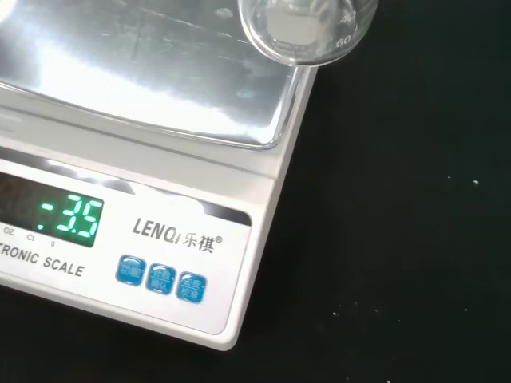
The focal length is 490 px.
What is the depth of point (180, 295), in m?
0.25
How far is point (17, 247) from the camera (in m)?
0.26
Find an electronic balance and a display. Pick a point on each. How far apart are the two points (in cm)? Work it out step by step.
Electronic balance: at (140, 107), depth: about 25.2 cm
Display: at (40, 207), depth: about 25.6 cm
Gap across the image: about 7.4 cm
Depth gap = 25.6 - 25.2 = 0.4 cm
Straight-line distance = sqrt(gap across the image^2 + depth gap^2) = sqrt(7.4^2 + 0.4^2) = 7.4 cm
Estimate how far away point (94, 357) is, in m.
0.27
